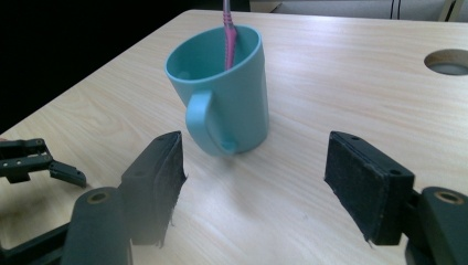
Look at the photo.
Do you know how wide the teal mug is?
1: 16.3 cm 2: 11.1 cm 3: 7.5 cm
3

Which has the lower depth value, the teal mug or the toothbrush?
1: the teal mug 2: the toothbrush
1

